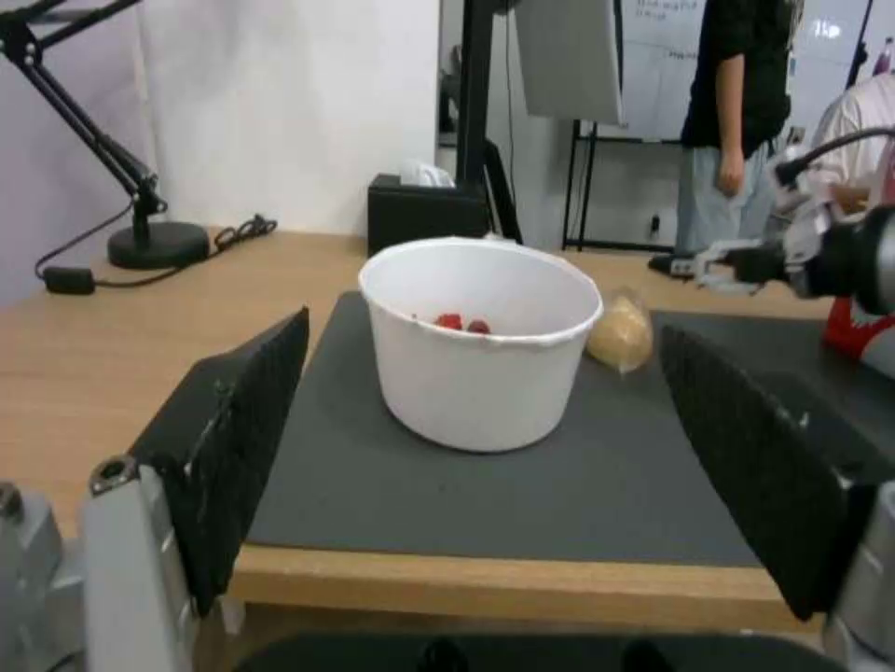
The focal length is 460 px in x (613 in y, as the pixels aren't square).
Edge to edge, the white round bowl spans 0.18 meters.
